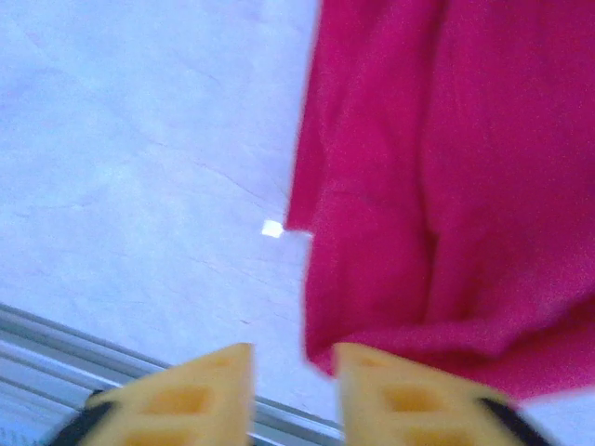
| pre-approach end effector alignment for the red fabric at pixel (442,194) | Right 58 mm, up 20 mm |
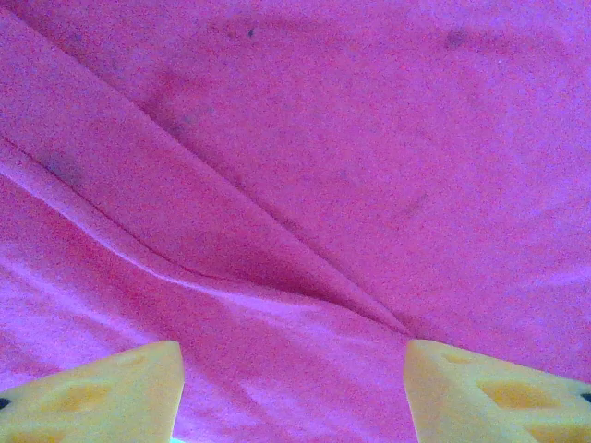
| pre-approach end effector alignment for the red fabric at pixel (294,189) | Right 1 mm, up 15 mm |
